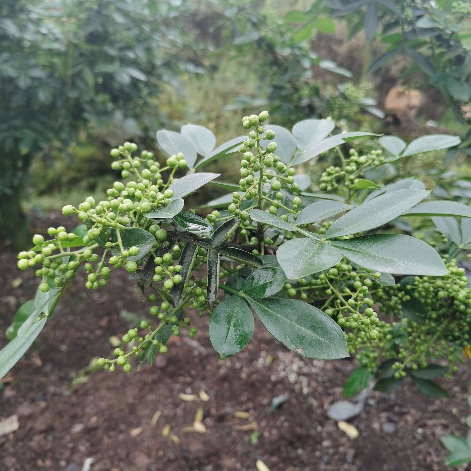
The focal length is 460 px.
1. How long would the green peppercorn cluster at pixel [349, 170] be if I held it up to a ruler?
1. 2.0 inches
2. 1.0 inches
1.
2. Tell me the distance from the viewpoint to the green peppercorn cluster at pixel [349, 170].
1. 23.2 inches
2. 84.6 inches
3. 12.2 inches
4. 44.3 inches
3.
